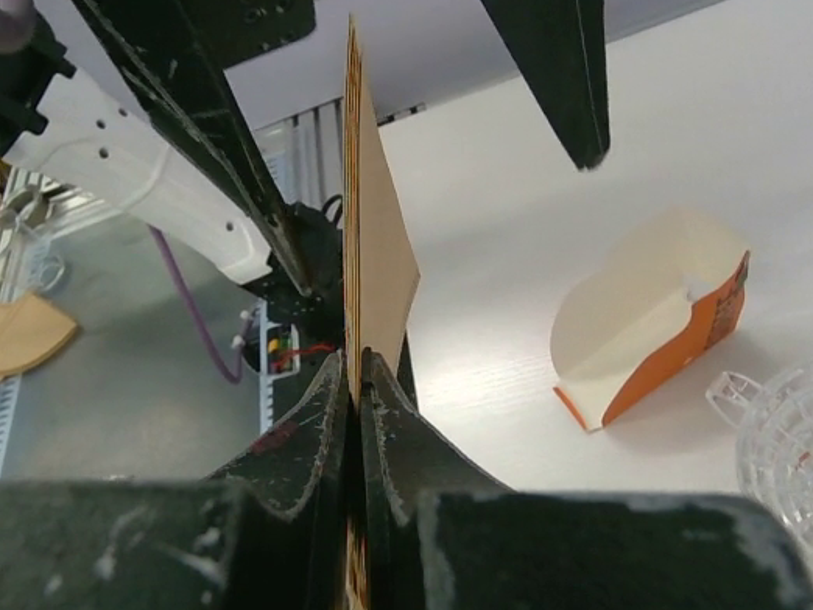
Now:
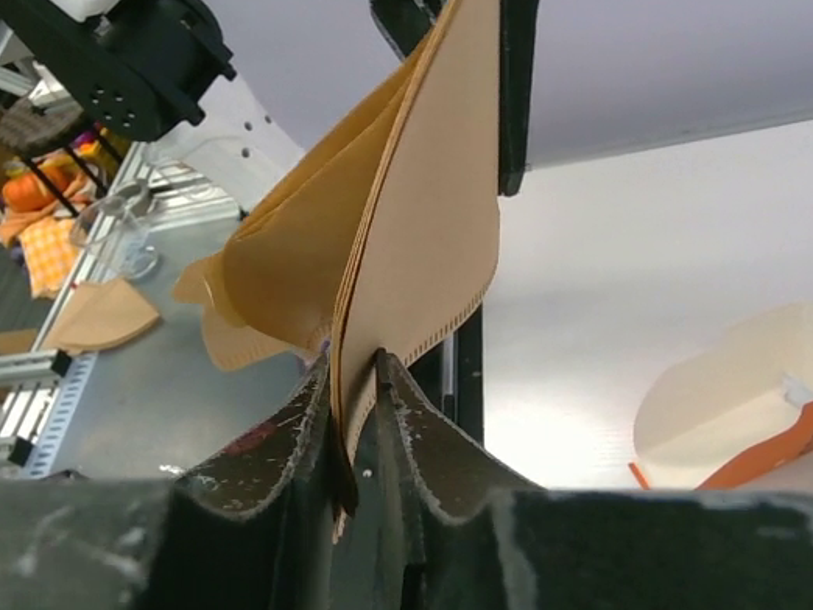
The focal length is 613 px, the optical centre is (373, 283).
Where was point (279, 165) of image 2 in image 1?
[144, 159]
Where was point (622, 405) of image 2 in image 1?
[538, 333]
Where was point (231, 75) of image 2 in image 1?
[70, 71]
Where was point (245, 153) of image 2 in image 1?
[103, 153]
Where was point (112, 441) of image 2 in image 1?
[53, 461]
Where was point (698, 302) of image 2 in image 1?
[599, 217]
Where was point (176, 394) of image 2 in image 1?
[109, 402]
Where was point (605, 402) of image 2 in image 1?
[524, 331]
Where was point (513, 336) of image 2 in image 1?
[429, 282]
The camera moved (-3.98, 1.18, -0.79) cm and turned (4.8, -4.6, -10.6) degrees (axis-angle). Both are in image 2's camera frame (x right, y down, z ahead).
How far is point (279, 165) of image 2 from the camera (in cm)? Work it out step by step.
Same point in image 1: (144, 159)
Lens distortion: small
With the camera's turn undone = (144, 159) rotated by (-4.8, 4.6, 10.6) degrees = (222, 180)
Shift in x = 222 - 279 = -57 px
Pixels from centre = 222 - 373 = -151 px
Depth = (focal length * move right - pixels from centre * move ahead) / shift = (613 * (-3.98) - (-151) * (-0.79)) / (-57) = (-2439.74 - 119.29) / (-57) = -2559.03 / (-57) = 44.9 cm
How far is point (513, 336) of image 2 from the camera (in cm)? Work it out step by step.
Same point in image 1: (429, 282)
Lens distortion: small
With the camera's turn undone = (429, 282) rotated by (-4.8, 4.6, 10.6) degrees = (474, 349)
Shift in x = 474 - 513 = -39 px
Pixels from centre = 474 - 373 = 101 px
Depth = (focal length * move right - pixels from centre * move ahead) / shift = (613 * (-3.98) - 101 * (-0.79)) / (-39) = (-2439.74 - (-79.79)) / (-39) = -2359.95 / (-39) = 60.5 cm
